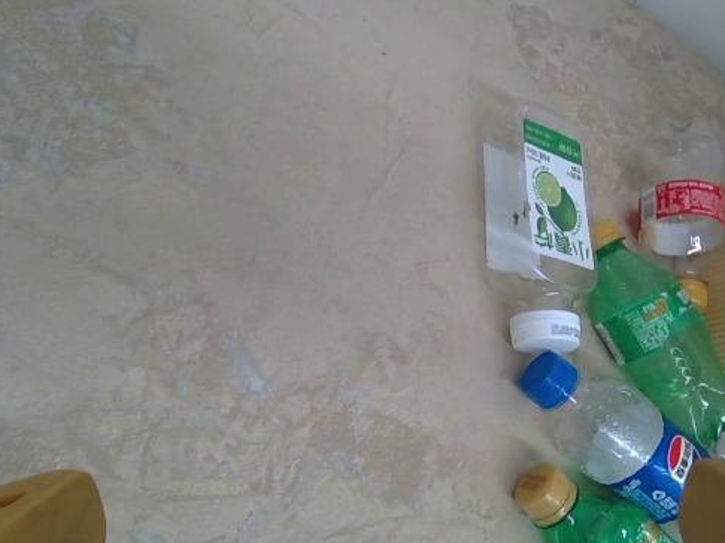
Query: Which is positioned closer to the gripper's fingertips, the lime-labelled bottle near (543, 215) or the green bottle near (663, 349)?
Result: the lime-labelled bottle
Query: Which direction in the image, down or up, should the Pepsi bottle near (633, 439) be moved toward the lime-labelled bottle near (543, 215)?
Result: up
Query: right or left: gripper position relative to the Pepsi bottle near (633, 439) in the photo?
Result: left
